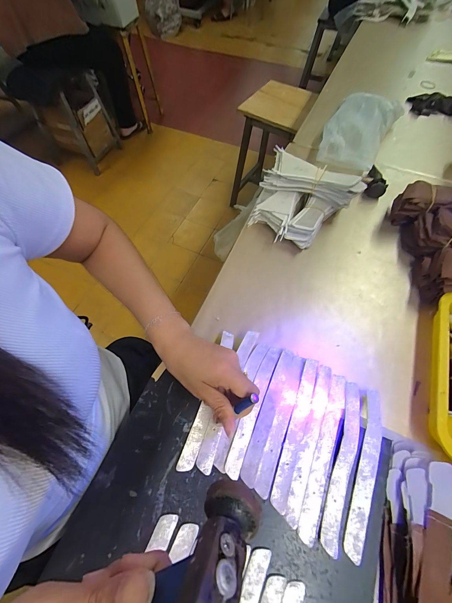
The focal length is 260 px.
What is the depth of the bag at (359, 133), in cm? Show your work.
Endpoints: (372, 93), (328, 168)
Real span ≈ 21.6 cm
Span in the image = √((372 − 328)² + (168 − 93)²) = 87 px
Distance from the camera = focal length × real span ÷ span in the image = 260 × 21.6 ÷ 87 = 64.6 cm
